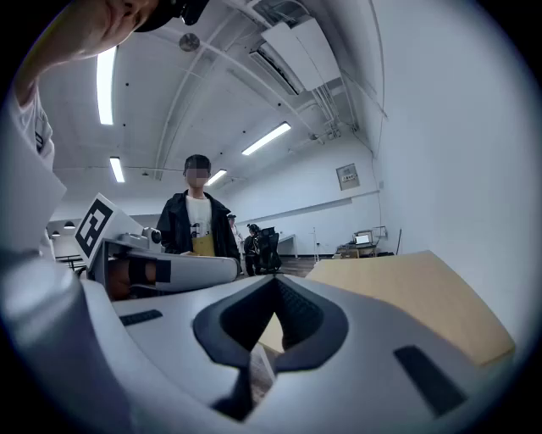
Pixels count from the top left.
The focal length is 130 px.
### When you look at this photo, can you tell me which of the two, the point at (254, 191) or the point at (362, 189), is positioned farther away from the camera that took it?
point at (254, 191)

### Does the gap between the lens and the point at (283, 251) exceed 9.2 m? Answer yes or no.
no

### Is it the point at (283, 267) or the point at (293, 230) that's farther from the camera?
point at (293, 230)

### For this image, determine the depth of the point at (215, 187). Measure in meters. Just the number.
5.27

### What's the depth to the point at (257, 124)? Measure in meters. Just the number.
2.48

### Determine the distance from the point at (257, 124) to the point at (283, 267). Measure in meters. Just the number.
3.52

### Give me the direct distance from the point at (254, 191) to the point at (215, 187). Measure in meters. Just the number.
2.04

